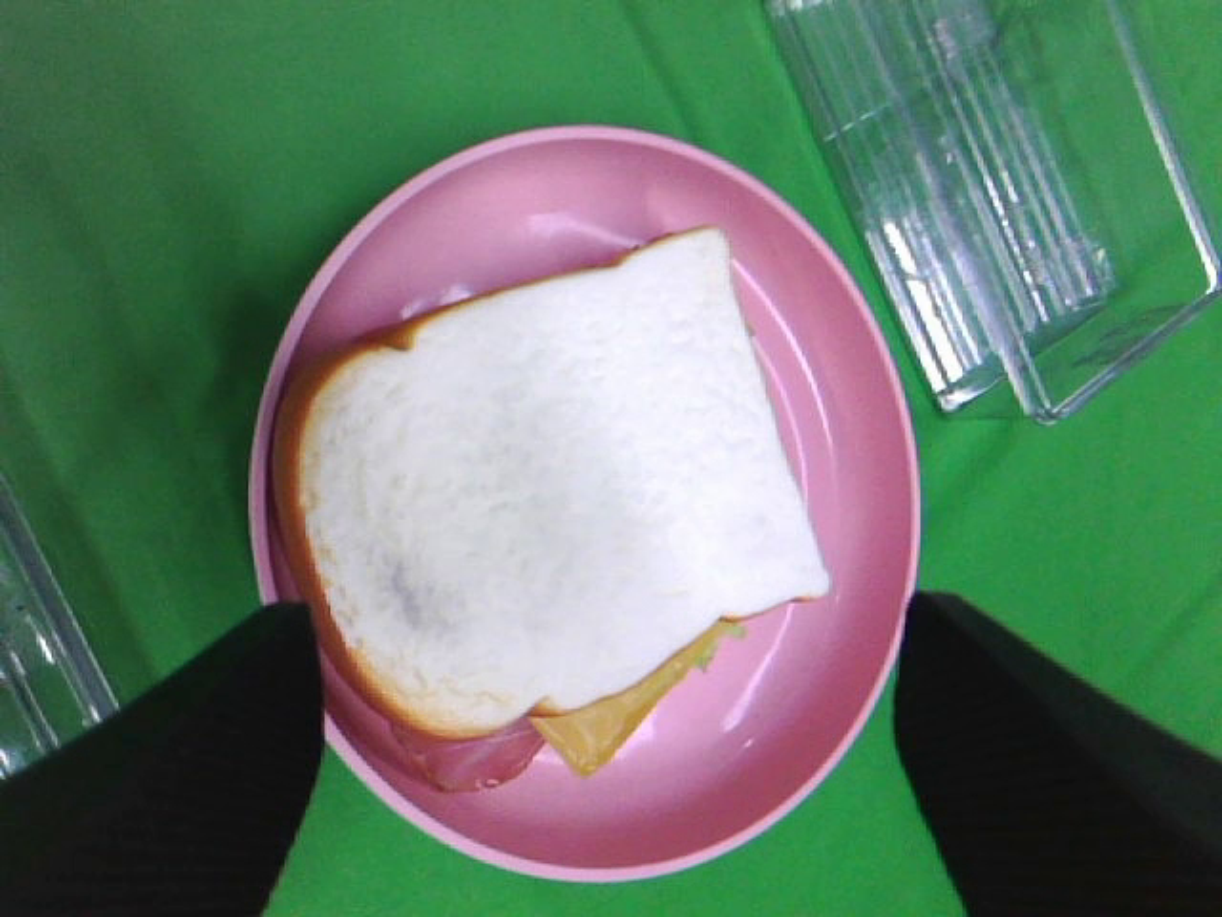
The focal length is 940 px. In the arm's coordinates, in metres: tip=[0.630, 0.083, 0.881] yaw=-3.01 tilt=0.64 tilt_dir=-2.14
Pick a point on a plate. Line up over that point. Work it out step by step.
Plate: at (527, 205)
Going straight down, the gripper lands at: (400, 602)
Error right in the image ≈ 0.044 m
Error up in the image ≈ 0.110 m
Image right, in the arm's axes = (cos(yaw), sin(yaw)) = (cos(-3.01), sin(-3.01)) = (-0.991, -0.131)
Image up, in the arm's axes = (-sin(yaw), cos(yaw)) = (0.131, -0.991)
Move = error right × image right + error up × image up = 0.044 × (-0.991, -0.131) + 0.110 × (0.131, -0.991) = (-0.029, -0.115) m
Target = tip + move = (0.630, 0.083) + (-0.029, -0.115) = (0.601, -0.032) m
Length of the move = √((-0.029)² + (-0.115)²) = 0.119 m
Lined up before moving (within 0.02 m)? 0.119 ≥ 0.02, so no
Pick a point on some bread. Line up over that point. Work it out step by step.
Bread: at (537, 486)
Going straight down, the gripper lands at: (400, 602)
Error right in the image ≈ 0.032 m
Error up in the image ≈ 0.027 m
Image right, in the arm's axes = (cos(yaw), sin(yaw)) = (cos(-3.01), sin(-3.01)) = (-0.991, -0.131)
Image up, in the arm's axes = (-sin(yaw), cos(yaw)) = (0.131, -0.991)
Move = error right × image right + error up × image up = 0.032 × (-0.991, -0.131) + 0.027 × (0.131, -0.991) = (-0.028, -0.031) m
Target = tip + move = (0.630, 0.083) + (-0.028, -0.031) = (0.602, 0.052) m
Length of the move = √((-0.028)² + (-0.031)²) = 0.042 m
Lined up before moving (within 0.02 m)? 0.042 ≥ 0.02, so no
